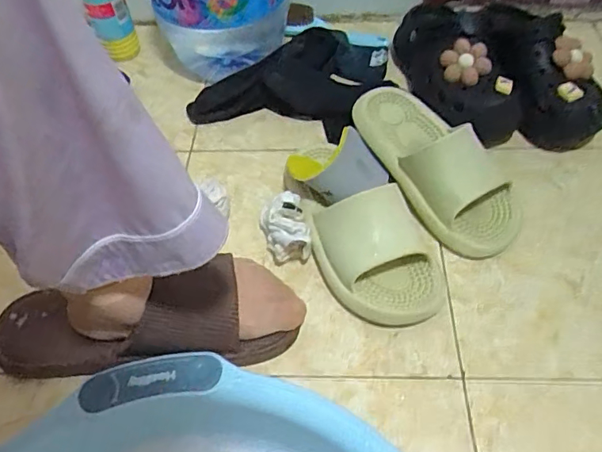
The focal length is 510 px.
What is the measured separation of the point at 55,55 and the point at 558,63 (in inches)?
22.42

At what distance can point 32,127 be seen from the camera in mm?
266

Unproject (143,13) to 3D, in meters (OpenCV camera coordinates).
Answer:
(-0.260, -0.351, 0.844)

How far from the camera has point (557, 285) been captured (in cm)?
52.2

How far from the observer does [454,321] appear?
500 mm

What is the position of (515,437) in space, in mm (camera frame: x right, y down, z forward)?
(184, 181, 436)

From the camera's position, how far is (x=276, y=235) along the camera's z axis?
0.551m

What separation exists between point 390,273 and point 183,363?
247 mm

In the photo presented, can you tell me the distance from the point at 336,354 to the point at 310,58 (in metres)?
0.456

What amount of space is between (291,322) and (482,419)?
19.1cm

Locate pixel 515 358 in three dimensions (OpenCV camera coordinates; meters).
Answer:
(0.201, 0.124, 0.477)

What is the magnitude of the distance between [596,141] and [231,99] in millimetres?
470

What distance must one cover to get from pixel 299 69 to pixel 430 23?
0.190 meters

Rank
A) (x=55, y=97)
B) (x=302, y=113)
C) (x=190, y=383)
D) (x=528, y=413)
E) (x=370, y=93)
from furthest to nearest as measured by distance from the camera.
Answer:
(x=302, y=113)
(x=370, y=93)
(x=528, y=413)
(x=190, y=383)
(x=55, y=97)

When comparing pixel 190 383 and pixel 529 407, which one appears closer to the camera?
pixel 190 383

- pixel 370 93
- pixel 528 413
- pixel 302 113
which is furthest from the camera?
pixel 302 113

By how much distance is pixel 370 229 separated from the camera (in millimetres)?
484

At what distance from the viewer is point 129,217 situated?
32.6 cm

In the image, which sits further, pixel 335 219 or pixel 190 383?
pixel 335 219

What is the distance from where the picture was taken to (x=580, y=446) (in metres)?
0.428

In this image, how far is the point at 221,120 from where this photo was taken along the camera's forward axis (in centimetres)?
71.4

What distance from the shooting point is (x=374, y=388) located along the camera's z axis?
47.0 cm

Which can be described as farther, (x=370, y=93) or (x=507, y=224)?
(x=370, y=93)
